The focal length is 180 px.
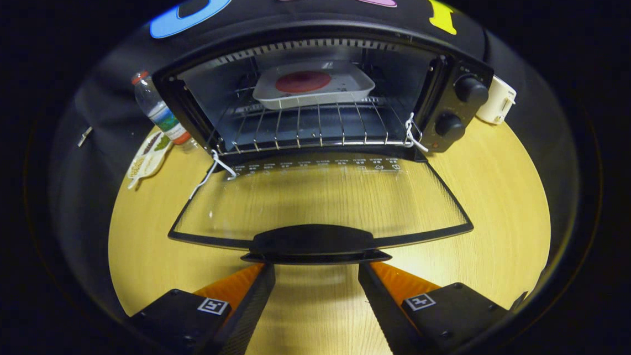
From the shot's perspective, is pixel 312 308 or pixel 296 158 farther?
pixel 296 158

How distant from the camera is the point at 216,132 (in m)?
0.202

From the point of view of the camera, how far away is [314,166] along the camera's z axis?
9.01 inches

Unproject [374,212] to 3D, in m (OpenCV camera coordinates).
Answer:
(0.069, 0.046, 0.198)

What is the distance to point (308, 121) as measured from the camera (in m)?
0.255

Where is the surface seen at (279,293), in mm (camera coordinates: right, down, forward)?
(-40, 144, 156)

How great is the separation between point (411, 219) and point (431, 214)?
3.2 centimetres

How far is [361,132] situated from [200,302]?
266mm

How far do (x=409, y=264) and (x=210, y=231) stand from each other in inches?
9.75

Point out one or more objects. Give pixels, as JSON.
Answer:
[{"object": "bottle", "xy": [159, 110]}, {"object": "toaster oven", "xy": [322, 93]}, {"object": "wooden table", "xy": [483, 204]}, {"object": "door handle", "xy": [314, 243]}]

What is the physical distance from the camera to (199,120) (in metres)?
0.168

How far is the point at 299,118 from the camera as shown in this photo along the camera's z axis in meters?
0.256

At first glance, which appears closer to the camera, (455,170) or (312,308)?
(312,308)

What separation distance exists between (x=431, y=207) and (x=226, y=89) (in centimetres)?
34.2

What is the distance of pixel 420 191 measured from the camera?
0.210 metres

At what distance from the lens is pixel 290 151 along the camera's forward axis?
8.90 inches

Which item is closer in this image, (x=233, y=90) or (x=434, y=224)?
(x=434, y=224)

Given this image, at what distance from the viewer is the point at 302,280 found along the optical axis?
0.537ft
